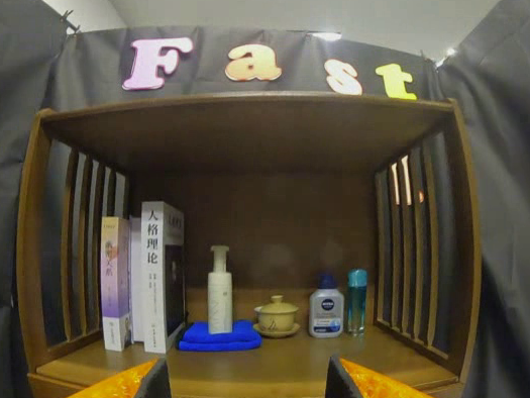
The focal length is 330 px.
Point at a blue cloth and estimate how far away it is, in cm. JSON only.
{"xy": [242, 338], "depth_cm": 51.0}
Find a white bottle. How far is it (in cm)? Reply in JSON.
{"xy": [220, 278], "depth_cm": 56.7}
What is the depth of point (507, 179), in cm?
94.1
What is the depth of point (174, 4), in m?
2.12
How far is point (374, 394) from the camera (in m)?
0.11
